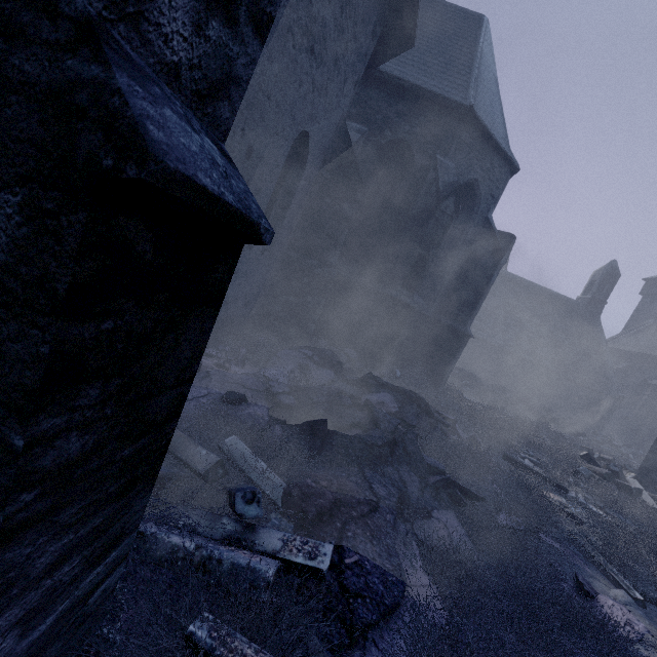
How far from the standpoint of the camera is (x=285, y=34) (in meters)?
3.82

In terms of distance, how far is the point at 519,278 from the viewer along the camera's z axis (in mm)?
27797

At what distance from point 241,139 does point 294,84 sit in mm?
1325

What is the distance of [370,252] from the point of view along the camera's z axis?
9.60 meters

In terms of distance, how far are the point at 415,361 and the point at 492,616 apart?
8.42m

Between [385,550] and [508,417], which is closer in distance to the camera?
[385,550]

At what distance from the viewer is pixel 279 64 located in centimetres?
396

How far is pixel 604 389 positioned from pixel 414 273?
21.4 meters

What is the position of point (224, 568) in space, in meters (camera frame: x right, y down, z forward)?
(-0.56, 1.28, 1.76)

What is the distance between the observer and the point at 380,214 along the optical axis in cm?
954

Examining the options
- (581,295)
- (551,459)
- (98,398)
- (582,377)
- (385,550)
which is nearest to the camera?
(98,398)

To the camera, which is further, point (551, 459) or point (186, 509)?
point (551, 459)

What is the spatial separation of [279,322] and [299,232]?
6.66ft

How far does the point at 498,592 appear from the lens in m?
2.63

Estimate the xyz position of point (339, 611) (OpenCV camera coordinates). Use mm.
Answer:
(62, 1616, 1877)

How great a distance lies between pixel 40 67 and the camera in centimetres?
64

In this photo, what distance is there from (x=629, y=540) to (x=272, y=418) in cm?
569

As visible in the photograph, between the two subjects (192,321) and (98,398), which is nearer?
(98,398)

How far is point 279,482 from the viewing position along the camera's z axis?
2.62 m

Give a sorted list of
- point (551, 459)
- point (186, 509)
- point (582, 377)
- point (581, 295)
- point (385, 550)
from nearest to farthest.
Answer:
point (186, 509) → point (385, 550) → point (551, 459) → point (582, 377) → point (581, 295)

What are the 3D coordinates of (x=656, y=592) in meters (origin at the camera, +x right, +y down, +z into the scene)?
(4.13, 3.33, 4.14)

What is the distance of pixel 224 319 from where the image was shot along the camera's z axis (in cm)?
575

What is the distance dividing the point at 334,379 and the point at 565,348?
24384 mm
